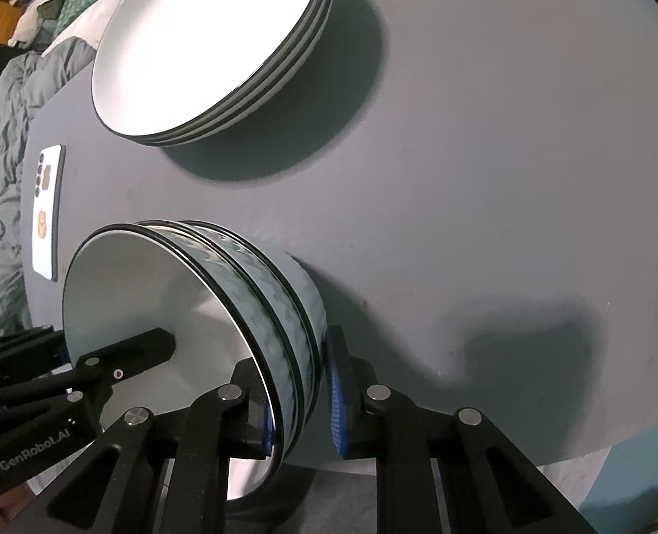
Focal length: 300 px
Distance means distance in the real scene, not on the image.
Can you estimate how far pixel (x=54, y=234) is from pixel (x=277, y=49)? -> roughly 31 centimeters
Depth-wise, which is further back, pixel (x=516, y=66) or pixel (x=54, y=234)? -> pixel (x=54, y=234)
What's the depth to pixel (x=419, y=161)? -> roughly 14 centimeters
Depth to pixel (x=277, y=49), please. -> roughly 10 centimeters
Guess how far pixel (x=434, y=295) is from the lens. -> roughly 15 centimeters
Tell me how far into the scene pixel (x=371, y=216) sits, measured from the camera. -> roughly 15 centimeters
